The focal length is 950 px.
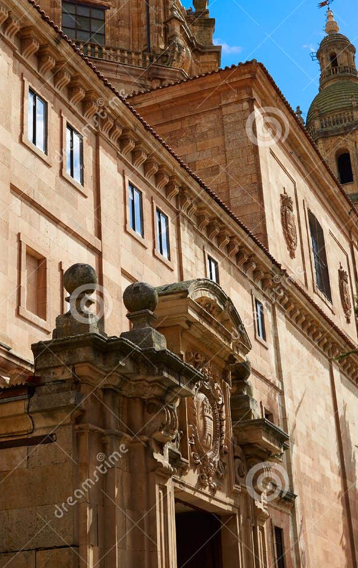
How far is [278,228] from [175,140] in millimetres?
4454

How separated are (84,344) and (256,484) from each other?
14.0 feet

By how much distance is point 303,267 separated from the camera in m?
31.8

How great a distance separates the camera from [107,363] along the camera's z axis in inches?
337

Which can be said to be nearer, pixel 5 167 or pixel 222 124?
pixel 5 167

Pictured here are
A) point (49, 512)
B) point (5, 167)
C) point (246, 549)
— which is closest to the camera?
point (49, 512)

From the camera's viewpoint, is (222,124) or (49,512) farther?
(222,124)

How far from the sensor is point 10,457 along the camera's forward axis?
27.8 ft

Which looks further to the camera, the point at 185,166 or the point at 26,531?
the point at 185,166

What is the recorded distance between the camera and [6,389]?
28.4 feet

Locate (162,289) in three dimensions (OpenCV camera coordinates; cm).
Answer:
(-18, 5, 1061)

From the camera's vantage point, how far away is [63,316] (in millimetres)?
8798

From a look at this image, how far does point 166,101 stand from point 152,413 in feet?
74.5

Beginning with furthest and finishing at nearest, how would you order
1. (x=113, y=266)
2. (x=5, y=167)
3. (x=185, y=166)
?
(x=185, y=166) > (x=113, y=266) > (x=5, y=167)

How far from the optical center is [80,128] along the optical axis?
19.3m

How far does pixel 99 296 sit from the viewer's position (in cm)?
1825

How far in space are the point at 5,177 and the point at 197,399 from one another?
7139mm

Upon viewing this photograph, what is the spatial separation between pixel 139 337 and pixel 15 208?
7.83 meters

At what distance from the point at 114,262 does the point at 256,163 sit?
10589 millimetres

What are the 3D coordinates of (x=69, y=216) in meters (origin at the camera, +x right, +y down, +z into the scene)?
(-2.09, -1.29, 18.11)

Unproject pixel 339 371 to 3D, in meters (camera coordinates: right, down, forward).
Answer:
(5.62, 3.07, 33.54)

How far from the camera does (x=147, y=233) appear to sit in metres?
21.3

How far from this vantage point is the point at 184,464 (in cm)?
981
